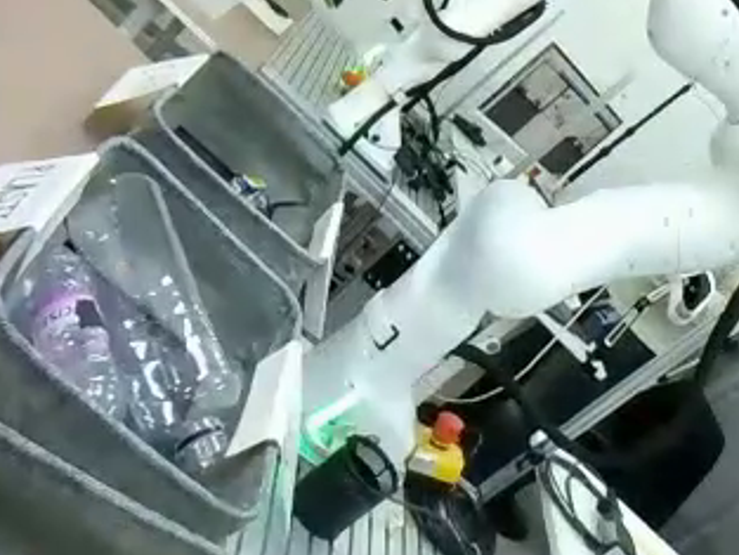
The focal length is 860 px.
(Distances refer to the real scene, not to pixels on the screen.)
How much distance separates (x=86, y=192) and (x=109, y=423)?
0.247 metres

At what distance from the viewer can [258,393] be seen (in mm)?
654

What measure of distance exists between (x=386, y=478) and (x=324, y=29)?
202.3cm

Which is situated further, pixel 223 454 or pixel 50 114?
pixel 50 114

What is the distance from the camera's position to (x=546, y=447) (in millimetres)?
1341

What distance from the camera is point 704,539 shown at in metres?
3.143

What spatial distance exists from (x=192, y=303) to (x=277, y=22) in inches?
72.10

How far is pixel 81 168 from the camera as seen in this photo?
1.966 feet

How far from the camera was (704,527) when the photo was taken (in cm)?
318.6

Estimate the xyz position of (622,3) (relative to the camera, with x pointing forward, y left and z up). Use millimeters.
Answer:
(3232, -974, 1125)

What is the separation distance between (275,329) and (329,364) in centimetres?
32.0

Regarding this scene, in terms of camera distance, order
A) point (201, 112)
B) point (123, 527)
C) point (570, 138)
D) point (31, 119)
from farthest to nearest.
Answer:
1. point (570, 138)
2. point (201, 112)
3. point (31, 119)
4. point (123, 527)

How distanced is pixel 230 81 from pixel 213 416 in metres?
0.523

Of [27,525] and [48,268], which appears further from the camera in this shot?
[48,268]

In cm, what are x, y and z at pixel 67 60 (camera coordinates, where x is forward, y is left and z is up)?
(91.4, 34.4, 25.0)

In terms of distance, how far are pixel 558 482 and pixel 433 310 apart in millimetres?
475

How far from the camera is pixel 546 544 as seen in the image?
1181 mm

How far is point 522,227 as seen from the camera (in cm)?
93.2

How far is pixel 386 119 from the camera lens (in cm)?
209.3

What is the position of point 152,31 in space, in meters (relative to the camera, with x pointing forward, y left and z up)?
(1.920, 0.514, 0.578)

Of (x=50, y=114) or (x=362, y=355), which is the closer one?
(x=50, y=114)

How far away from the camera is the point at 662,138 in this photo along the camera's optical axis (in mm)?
3293

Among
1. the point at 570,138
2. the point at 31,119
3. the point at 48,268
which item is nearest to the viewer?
the point at 48,268
